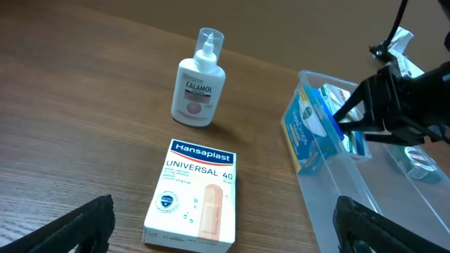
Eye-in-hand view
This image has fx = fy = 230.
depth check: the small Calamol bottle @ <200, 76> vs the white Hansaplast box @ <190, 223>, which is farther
The small Calamol bottle.
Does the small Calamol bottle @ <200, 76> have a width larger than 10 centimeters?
No.
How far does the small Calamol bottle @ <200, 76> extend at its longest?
Approx. 13.8 centimeters.
